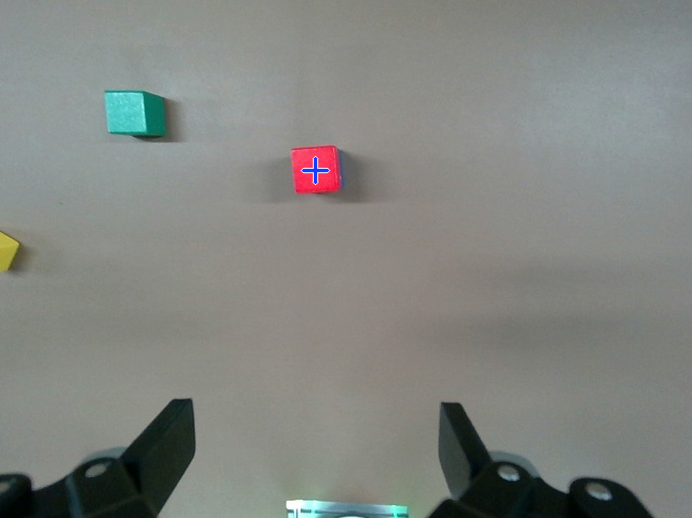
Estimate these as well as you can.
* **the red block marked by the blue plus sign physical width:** 5 cm.
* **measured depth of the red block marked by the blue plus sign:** 46 cm.
